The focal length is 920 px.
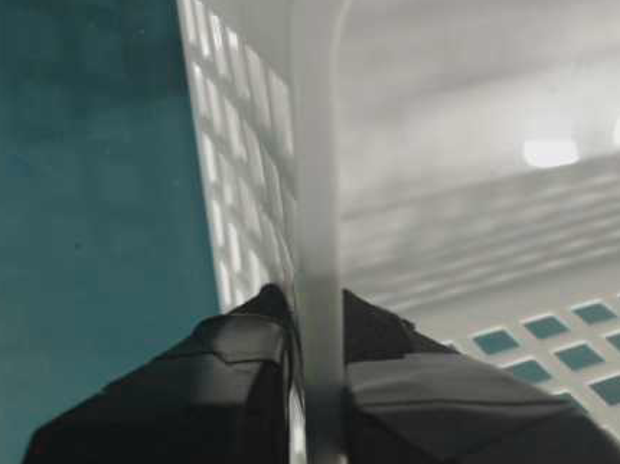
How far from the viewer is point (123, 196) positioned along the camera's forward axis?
8.30 inches

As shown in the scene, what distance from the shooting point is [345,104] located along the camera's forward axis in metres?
0.22

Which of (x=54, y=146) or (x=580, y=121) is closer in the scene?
(x=54, y=146)

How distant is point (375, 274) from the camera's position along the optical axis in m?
0.24

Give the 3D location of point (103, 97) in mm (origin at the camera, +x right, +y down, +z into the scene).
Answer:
(-45, -29, 201)

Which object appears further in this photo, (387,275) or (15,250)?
(387,275)

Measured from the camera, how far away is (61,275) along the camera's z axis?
0.21 meters

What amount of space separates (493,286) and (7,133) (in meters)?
0.13

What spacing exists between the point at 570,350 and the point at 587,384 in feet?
0.04

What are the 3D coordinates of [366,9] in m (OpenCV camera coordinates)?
(0.013, -0.051, 0.210)

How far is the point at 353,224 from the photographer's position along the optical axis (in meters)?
0.23

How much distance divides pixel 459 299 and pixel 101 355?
3.82 inches

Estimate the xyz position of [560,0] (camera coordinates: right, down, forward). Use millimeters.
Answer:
(62, -57, 227)

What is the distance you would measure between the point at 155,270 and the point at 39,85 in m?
0.05

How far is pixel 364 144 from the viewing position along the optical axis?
0.740 feet

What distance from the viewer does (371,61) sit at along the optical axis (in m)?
0.22

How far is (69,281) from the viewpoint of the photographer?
21.4 cm

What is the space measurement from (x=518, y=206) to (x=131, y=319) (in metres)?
0.11

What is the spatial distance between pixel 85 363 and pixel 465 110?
0.11m

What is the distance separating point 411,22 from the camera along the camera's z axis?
21.5 centimetres

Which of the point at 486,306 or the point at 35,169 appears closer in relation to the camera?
the point at 35,169
